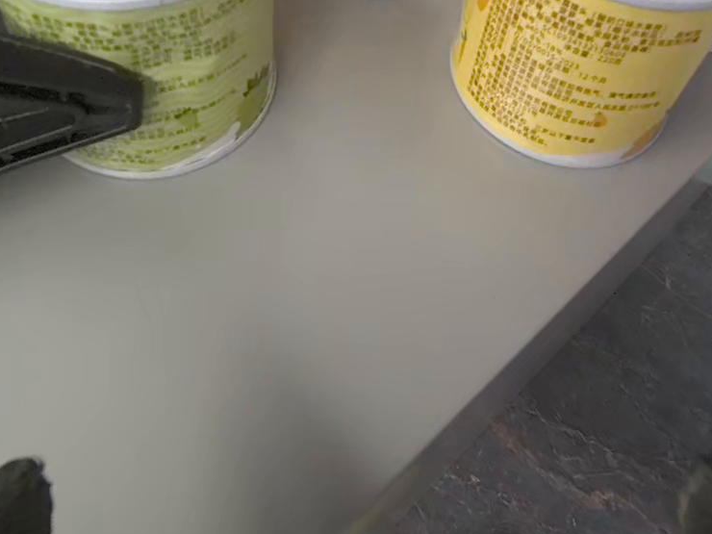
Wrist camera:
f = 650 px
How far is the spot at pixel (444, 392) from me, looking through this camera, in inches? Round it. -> approx. 7 inches
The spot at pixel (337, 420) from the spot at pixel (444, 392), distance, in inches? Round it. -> approx. 1 inch
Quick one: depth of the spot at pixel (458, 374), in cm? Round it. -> approx. 17 centimeters
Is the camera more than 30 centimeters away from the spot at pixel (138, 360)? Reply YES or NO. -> NO
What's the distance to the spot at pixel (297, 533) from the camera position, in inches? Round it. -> approx. 6 inches
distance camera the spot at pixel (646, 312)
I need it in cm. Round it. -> approx. 58 centimeters
